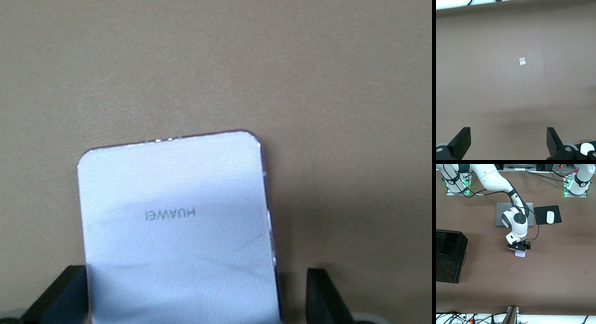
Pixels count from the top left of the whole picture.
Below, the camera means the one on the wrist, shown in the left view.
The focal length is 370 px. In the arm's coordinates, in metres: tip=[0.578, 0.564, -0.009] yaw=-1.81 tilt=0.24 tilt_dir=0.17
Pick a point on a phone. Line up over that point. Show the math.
Phone: pixel (176, 246)
Where the gripper would land: (200, 277)
Gap right in the image ≈ -0.005 m
Gap up in the image ≈ 0.017 m
Image right, in the arm's axes = (cos(yaw), sin(yaw)) = (cos(-1.81), sin(-1.81)) = (-0.237, -0.972)
Image up, in the arm's axes = (-sin(yaw), cos(yaw)) = (0.972, -0.237)
Move = gap right × image right + gap up × image up = -0.005 × (-0.237, -0.972) + 0.017 × (0.972, -0.237) = (0.018, 0.001) m
Goal = tip + move = (0.578, 0.564) + (0.018, 0.001) = (0.596, 0.565) m
Distance to move = √(0.018² + 0.001²) = 0.018 m
Lined up already (within 0.02 m)? 0.018 < 0.02, so yes
